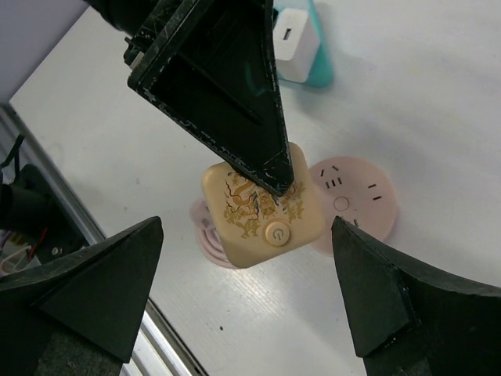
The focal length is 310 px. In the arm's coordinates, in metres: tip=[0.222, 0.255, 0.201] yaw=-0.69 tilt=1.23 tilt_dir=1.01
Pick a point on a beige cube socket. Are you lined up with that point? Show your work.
Beige cube socket: at (260, 226)
Spot straight below the gripper: (250, 226)
Offset right in the picture ≈ 0.004 m
Offset up in the picture ≈ 0.000 m
Picture right, in the arm's axes = (cos(yaw), sin(yaw)) = (cos(-0.69), sin(-0.69)) = (0.771, -0.637)
Picture up, in the arm's axes = (-sin(yaw), cos(yaw)) = (0.637, 0.771)
Move = offset right · picture right + offset up · picture up = 0.004 · (0.771, -0.637) + 0.000 · (0.637, 0.771) = (0.003, -0.003) m
Goal = tip + move = (0.222, 0.255) + (0.003, -0.003) = (0.225, 0.252) m
Length of the move = √(0.003² + (-0.003)²) = 0.004 m
Lined up (within 0.02 m)? 0.004 < 0.02, so yes
